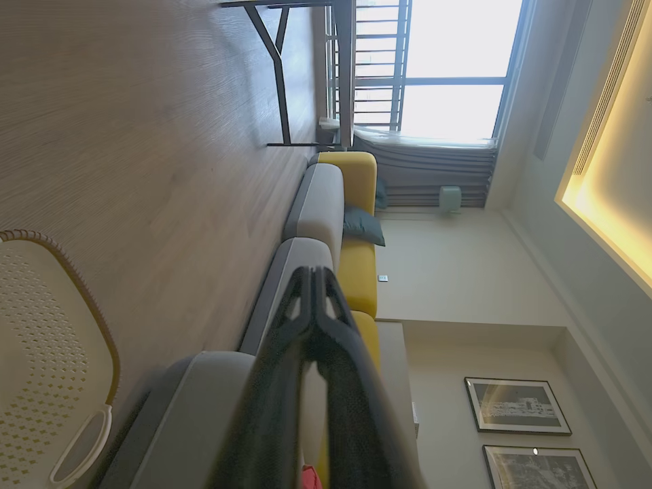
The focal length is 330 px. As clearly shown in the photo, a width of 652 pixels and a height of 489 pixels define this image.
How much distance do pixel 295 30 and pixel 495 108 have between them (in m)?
2.270

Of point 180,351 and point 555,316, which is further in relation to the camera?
point 555,316

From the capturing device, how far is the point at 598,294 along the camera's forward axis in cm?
235.3

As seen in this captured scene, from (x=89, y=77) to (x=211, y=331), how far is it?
835mm

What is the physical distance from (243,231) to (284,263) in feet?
1.246

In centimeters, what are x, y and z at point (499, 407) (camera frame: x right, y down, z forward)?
(117.4, 110.5, 226.0)

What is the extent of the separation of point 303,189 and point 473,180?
211.4 cm

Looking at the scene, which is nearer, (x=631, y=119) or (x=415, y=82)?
(x=631, y=119)

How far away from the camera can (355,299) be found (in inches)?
90.65

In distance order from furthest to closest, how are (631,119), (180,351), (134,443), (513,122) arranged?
1. (513,122)
2. (631,119)
3. (180,351)
4. (134,443)

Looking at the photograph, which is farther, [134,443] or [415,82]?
[415,82]

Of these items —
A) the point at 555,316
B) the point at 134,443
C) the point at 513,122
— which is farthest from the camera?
the point at 513,122

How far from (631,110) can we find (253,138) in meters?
2.416

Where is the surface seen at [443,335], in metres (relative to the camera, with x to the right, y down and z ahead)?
(0.902, 0.707, 2.591)

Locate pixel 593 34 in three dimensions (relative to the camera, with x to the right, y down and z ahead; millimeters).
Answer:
(2081, -1628, 2441)

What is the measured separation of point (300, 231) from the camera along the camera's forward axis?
6.768 ft

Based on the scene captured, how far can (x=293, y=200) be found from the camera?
240.1 centimetres

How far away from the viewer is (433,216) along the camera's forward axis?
369.4 centimetres

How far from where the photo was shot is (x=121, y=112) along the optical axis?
69.1 centimetres

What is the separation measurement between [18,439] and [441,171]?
3712mm

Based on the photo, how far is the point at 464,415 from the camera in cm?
222.3

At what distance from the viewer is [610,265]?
225.4 cm

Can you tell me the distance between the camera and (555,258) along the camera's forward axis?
286.5cm
